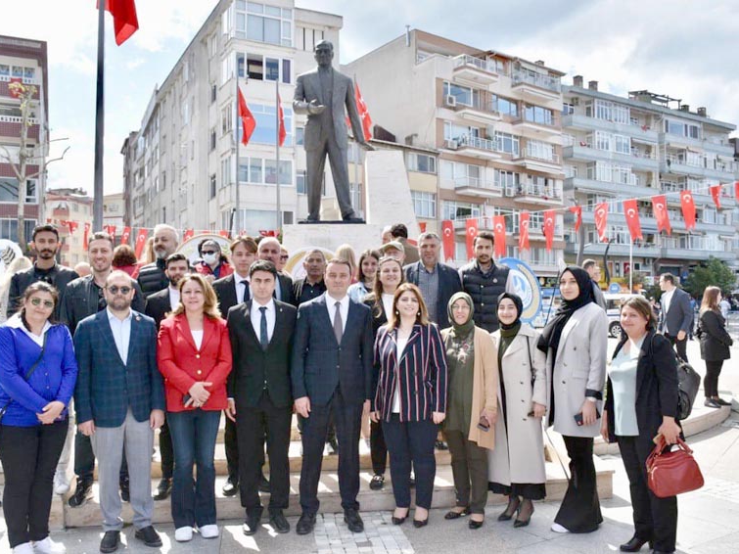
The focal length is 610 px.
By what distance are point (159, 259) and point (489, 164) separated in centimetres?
3845

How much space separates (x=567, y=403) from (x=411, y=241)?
4.47 m

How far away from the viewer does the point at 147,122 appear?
1943 inches

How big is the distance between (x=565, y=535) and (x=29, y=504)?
12.4ft

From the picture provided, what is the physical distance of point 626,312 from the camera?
4385mm

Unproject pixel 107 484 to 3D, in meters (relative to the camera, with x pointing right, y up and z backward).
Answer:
(-1.83, -1.45, -4.24)

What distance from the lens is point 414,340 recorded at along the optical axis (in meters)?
4.66

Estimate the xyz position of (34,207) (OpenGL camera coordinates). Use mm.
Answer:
(-20206, 4223, -36537)

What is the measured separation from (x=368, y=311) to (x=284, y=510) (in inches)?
68.7

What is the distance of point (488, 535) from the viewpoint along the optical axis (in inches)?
178

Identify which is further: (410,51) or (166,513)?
(410,51)

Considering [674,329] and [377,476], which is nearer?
[377,476]

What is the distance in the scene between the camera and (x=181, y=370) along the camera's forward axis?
427 centimetres

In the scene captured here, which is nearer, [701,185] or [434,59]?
[434,59]

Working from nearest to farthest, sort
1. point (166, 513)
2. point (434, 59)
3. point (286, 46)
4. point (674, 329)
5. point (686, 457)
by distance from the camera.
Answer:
point (686, 457), point (166, 513), point (674, 329), point (286, 46), point (434, 59)

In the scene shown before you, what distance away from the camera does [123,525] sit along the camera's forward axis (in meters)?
4.55

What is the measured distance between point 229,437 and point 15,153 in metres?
37.6

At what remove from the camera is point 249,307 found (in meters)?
4.63

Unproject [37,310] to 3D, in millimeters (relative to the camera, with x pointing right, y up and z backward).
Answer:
(-2239, -228, -4085)

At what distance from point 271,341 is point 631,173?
5313 cm

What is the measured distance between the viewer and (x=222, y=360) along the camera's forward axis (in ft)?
14.5

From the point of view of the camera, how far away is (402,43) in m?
41.0

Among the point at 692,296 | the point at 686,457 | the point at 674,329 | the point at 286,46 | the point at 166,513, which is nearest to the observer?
the point at 686,457
